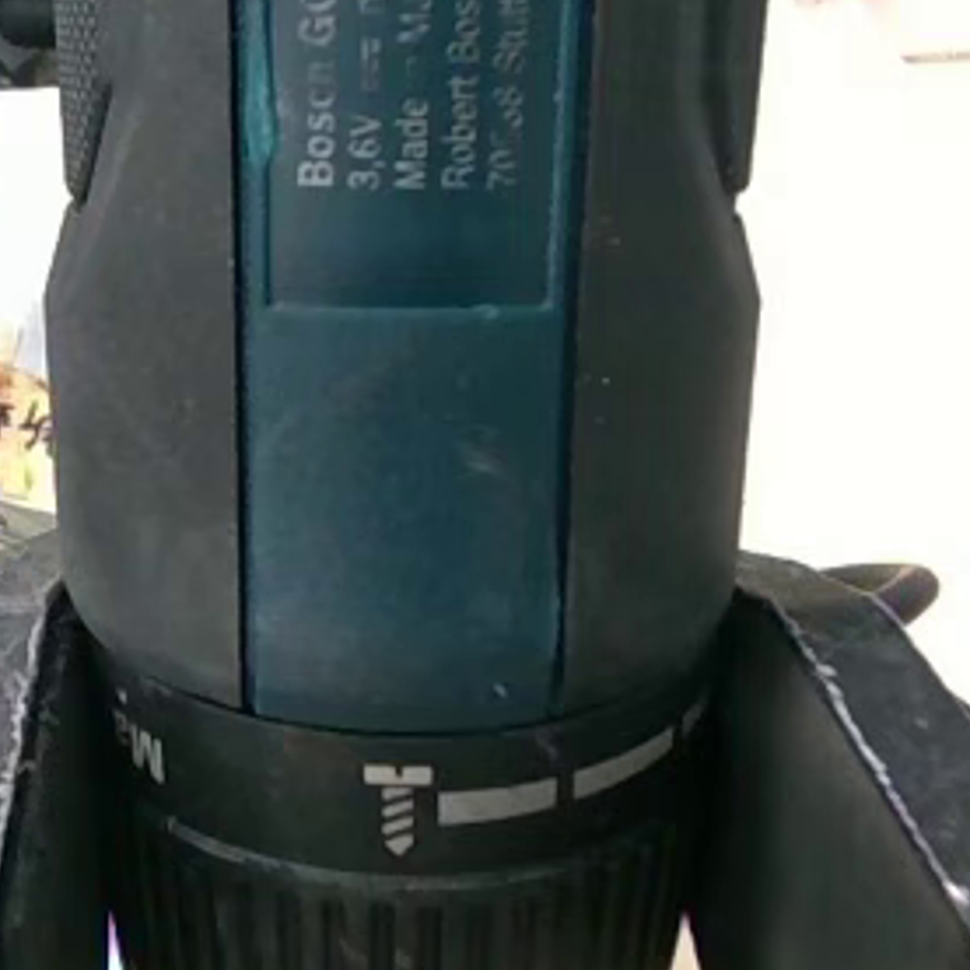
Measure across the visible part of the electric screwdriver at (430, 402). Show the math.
Physical size ≈ 3.6 cm
Endpoints: (57, 402), (747, 402)
Size in the image = 747 − 57 = 690 px
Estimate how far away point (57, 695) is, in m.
0.070
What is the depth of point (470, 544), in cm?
6.6
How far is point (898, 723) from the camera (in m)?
0.066
